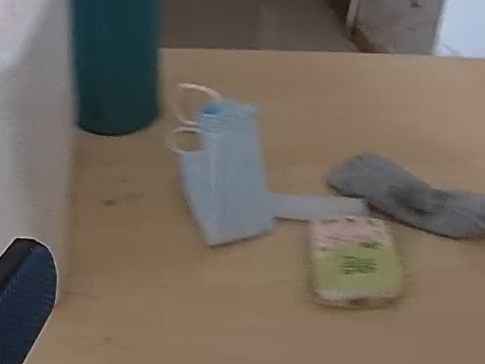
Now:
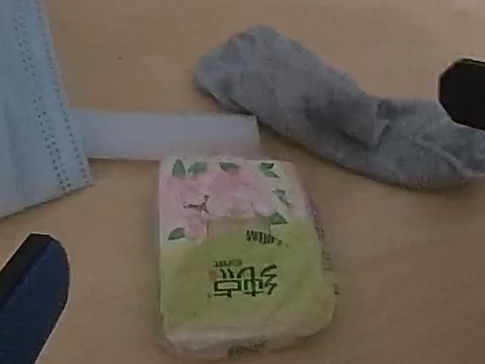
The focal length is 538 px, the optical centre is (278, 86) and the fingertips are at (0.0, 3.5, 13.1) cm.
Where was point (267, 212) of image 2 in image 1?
[371, 240]
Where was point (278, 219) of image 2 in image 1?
[376, 244]
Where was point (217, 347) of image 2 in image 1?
[344, 298]
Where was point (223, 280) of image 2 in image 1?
[348, 266]
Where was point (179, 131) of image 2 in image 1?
[322, 205]
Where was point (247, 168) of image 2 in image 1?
[360, 221]
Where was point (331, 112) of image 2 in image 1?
[405, 195]
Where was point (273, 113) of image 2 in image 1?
[373, 196]
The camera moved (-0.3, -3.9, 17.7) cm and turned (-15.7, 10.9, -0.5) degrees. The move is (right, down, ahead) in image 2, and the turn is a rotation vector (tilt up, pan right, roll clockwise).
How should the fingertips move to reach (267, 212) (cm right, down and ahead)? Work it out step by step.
Same point in image 1: (371, 240)
Lens distortion: small
Without the rotation = (371, 240) rotated by (15.7, -10.9, 0.5) degrees = (265, 87)
Parallax in y = 87 - 212 = -125 px
Pixels from centre = 87 - 86 = 1 px
Depth = (focal length * move down - pixels from centre * move ahead) / parallax = (538 * (-3.9) - 1 * 17.7) / (-125) = (-2098.2 - 17.7) / (-125) = -2115.9 / (-125) = 16.9 cm
Right of the camera = (x - centre x) * depth / focal length = (267 - 278) * 16.9 / 538 = -0.3 cm
Down from the camera = (y - centre y) * depth / focal length = (212 - 86) * 16.9 / 538 = 4.0 cm
From the fingertips = (right, down, depth) - fingertips = (-0.3, 4.0, 16.9) - (0.0, 3.5, 13.1) = (-0.3, 0.5, 3.8) cm
Between the fingers? no
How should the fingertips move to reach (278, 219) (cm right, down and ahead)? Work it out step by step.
Same point in image 1: (376, 244)
Lens distortion: small
Without the rotation = (376, 244) rotated by (15.7, -10.9, 0.5) degrees = (269, 91)
Parallax in y = 91 - 219 = -128 px
Pixels from centre = 91 - 86 = 5 px
Depth = (focal length * move down - pixels from centre * move ahead) / parallax = (538 * (-3.9) - 5 * 17.7) / (-128) = (-2098.2 - 88.5) / (-128) = -2186.7 / (-128) = 17.1 cm
Right of the camera = (x - centre x) * depth / focal length = (278 - 278) * 17.1 / 538 = 0.0 cm
Down from the camera = (y - centre y) * depth / focal length = (219 - 86) * 17.1 / 538 = 4.2 cm
From the fingertips = (right, down, depth) - fingertips = (0.0, 4.2, 17.1) - (0.0, 3.5, 13.1) = (0.0, 0.7, 4.0) cm
Between the fingers? no
